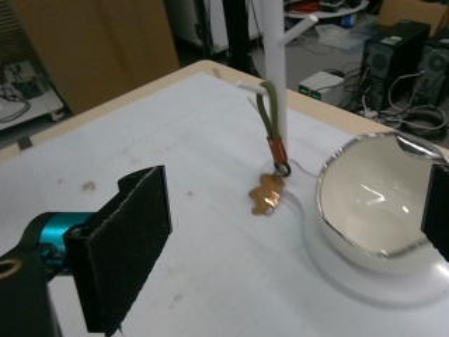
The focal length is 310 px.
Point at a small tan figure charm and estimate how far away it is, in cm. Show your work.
Pixel: (264, 194)
Endpoints: (251, 190), (278, 199)
Apparent size = sqrt((278 - 251)**2 + (199 - 190)**2) = 28 px
True size ~ 3.7 cm
Depth = focal length * true size / apparent size = 310 * 3.7 / 28 = 41.0 cm
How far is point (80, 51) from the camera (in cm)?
171.0
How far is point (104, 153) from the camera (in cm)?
49.4
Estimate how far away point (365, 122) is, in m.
0.51
